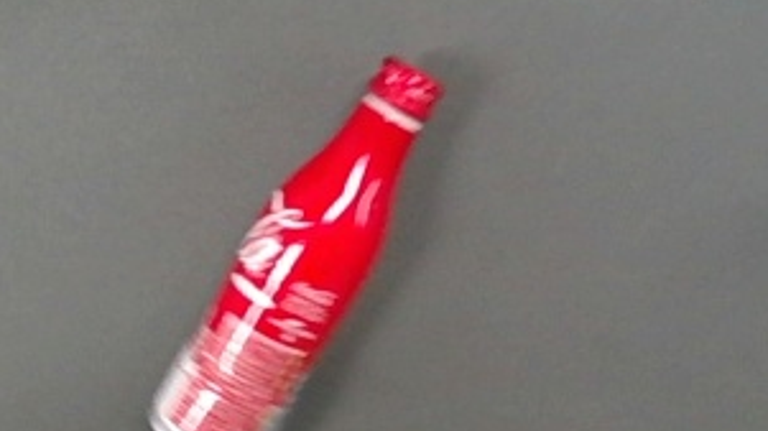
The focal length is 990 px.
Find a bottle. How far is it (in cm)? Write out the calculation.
Location: (310, 248)
Endpoints: (249, 233), (355, 294)
Apparent size = √((355 - 249)² + (294 - 233)²) = 122 px
True size ≈ 4.8 cm
Depth = focal length · true size / apparent size = 990 · 4.8 / 122 = 39.0 cm
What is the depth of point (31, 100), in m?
0.42
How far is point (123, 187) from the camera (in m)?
0.43
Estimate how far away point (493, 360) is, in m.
0.44
